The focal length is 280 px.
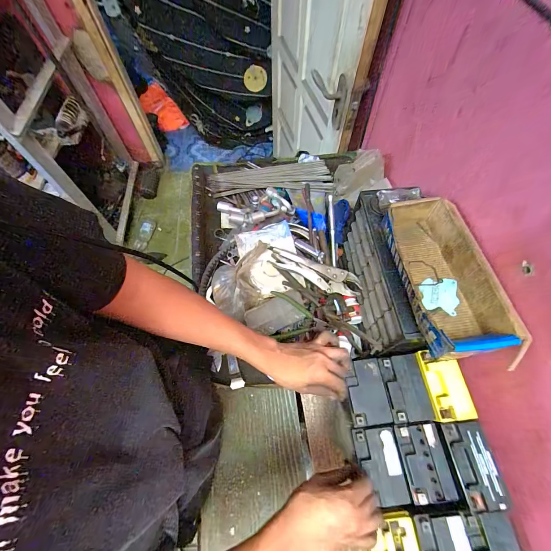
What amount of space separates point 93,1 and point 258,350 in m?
1.631

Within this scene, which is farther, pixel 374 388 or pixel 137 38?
pixel 137 38

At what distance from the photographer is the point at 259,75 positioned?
1.461 m

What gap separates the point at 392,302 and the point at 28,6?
62.04 inches

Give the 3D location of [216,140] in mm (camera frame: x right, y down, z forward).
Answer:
(-415, -941, 1938)

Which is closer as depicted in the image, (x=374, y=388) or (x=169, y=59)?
(x=374, y=388)

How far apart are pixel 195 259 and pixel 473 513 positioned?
2.316 ft

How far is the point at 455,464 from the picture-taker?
43.6cm

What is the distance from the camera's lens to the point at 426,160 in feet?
1.917

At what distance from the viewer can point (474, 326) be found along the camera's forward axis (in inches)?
16.29

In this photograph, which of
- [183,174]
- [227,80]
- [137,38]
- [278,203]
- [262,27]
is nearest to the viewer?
[278,203]

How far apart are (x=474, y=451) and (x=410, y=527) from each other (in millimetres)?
151

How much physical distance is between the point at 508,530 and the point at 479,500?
51 millimetres

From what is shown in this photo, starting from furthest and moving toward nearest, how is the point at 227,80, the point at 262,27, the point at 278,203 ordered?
1. the point at 227,80
2. the point at 262,27
3. the point at 278,203

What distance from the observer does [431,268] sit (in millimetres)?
472

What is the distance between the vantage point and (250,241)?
0.627 metres

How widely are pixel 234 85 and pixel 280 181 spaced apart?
1171 mm

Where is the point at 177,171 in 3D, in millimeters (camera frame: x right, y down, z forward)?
(-644, -683, 1825)

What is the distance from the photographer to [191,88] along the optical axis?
1.637m

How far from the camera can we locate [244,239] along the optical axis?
0.628 meters

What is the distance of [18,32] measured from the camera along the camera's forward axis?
1047 mm

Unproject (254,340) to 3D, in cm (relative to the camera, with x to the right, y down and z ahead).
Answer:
(-3.4, 10.4, 44.7)

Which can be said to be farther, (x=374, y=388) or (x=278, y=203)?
(x=278, y=203)
